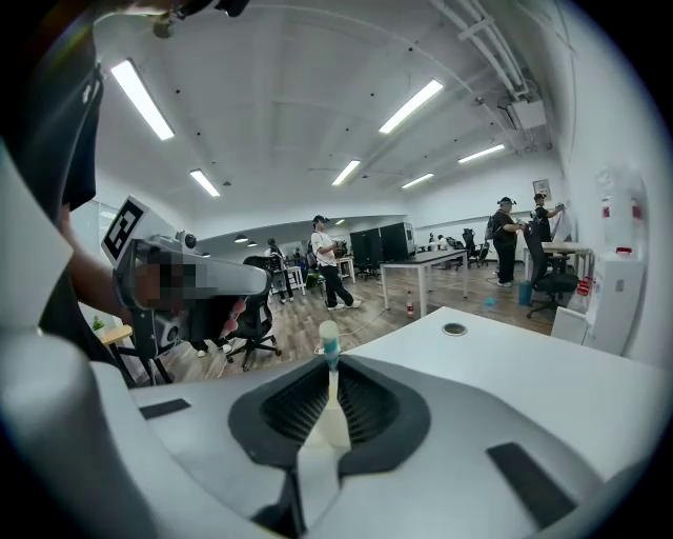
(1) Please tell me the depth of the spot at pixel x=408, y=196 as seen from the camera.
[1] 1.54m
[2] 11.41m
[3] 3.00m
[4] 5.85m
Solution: 4
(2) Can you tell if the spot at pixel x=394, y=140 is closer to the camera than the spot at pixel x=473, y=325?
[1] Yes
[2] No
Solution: 2
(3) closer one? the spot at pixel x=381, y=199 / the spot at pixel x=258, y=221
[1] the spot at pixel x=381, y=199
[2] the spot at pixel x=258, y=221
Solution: 2
